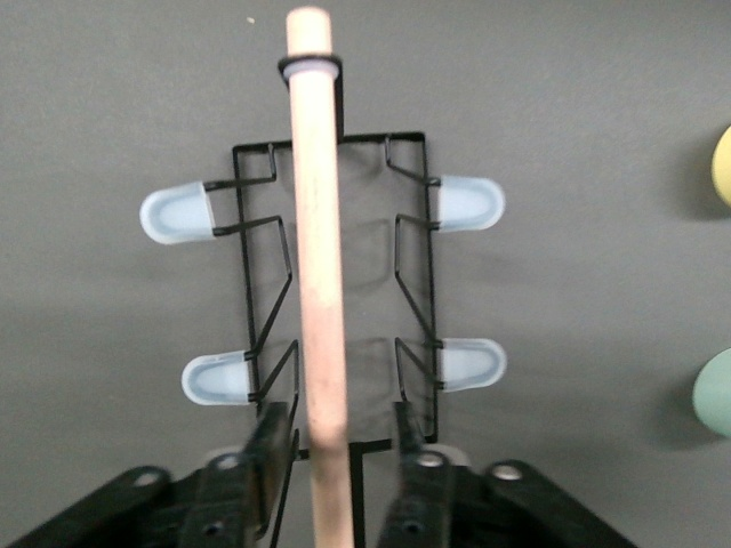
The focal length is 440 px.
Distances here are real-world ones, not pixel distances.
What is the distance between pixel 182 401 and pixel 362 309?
0.151m

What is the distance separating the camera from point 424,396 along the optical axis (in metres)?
0.336

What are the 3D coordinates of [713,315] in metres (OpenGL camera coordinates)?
(0.267, -0.028, -0.340)

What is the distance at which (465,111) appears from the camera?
312 mm

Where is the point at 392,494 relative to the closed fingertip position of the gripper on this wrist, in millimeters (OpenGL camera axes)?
(29, -107, -182)

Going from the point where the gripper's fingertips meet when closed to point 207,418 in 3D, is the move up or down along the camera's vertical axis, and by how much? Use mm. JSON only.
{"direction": "down", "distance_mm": 42}

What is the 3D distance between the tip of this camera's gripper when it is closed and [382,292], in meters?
0.170

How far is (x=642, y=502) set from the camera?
356 millimetres

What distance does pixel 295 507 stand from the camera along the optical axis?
0.344 m

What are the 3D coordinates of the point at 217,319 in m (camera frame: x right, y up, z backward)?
(-0.110, -0.029, -0.322)

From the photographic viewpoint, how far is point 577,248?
32.9cm

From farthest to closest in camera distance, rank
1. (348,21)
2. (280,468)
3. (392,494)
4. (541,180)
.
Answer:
(392,494)
(541,180)
(348,21)
(280,468)

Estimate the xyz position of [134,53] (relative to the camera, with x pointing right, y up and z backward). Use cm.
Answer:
(-15.8, 15.2, -29.6)

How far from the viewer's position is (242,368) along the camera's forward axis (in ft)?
0.861

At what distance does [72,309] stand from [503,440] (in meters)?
0.335

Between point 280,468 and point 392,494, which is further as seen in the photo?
point 392,494

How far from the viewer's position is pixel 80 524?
0.306 feet

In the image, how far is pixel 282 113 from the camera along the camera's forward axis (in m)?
0.308

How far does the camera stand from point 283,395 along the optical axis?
0.331 metres

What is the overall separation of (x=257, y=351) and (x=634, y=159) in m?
0.309

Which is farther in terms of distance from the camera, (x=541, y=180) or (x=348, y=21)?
(x=541, y=180)

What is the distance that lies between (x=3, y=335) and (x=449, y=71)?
1.206ft

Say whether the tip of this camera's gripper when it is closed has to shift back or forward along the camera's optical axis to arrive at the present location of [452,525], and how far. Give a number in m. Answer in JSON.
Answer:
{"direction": "back", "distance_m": 0.058}

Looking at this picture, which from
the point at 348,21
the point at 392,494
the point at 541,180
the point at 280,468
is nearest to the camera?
the point at 280,468

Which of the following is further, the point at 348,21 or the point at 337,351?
the point at 348,21

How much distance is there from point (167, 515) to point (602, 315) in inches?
12.78
